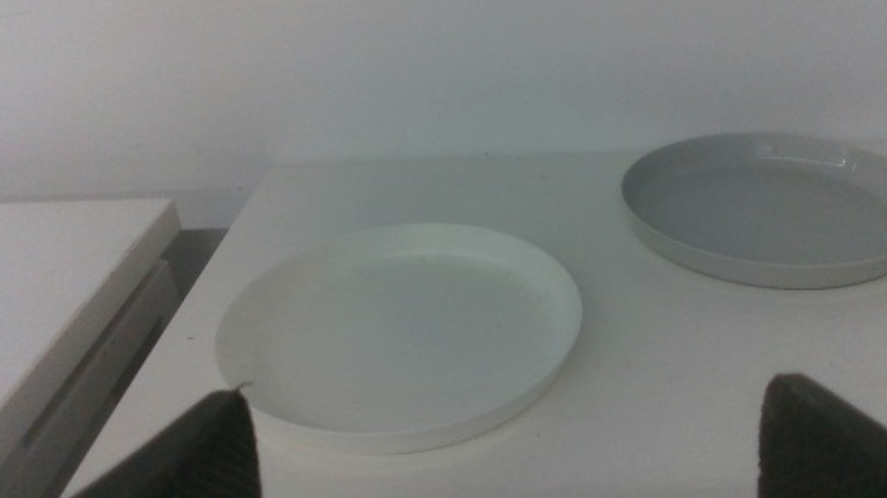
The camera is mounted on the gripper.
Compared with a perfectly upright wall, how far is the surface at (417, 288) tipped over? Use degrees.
~89 deg
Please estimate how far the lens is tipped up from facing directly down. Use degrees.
~60 deg
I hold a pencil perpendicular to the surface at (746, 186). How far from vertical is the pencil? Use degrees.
~1 deg
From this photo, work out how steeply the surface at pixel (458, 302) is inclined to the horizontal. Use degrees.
~0 deg
